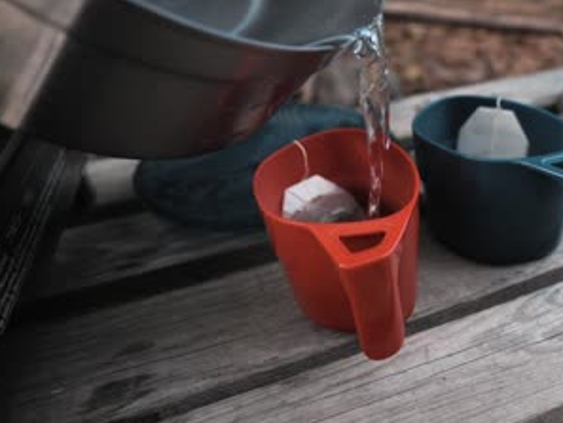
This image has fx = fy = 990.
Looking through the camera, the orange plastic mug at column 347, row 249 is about 52.2 centimetres away.
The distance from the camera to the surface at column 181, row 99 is 48.2 centimetres.
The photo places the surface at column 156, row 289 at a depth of 63.8 centimetres.
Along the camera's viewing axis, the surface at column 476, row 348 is 57.9 centimetres out.
